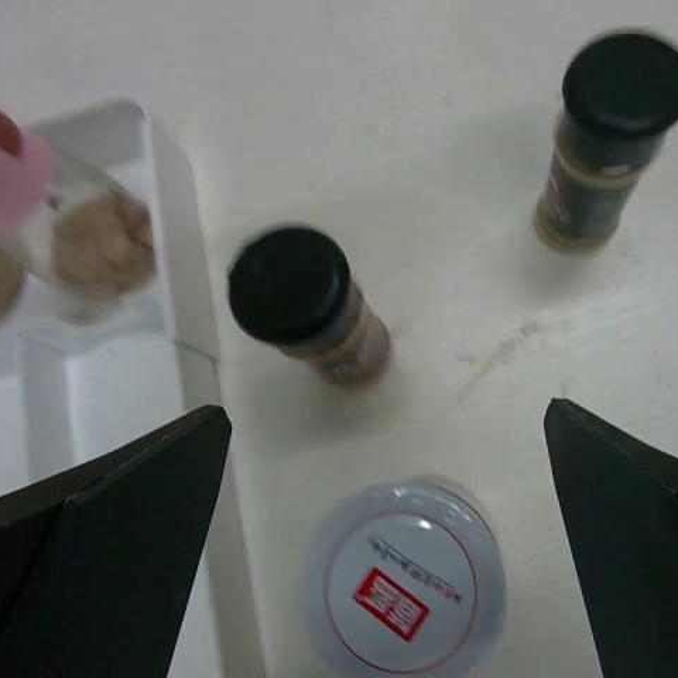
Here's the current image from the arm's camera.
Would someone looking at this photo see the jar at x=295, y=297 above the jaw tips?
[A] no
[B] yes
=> [B] yes
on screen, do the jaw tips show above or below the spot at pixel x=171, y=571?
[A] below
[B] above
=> [B] above
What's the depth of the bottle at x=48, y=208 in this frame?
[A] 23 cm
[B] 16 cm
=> [A] 23 cm
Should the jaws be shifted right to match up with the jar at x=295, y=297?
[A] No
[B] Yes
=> [A] No
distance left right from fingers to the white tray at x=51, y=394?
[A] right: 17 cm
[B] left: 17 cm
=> [B] left: 17 cm
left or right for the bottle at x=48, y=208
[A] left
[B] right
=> [A] left
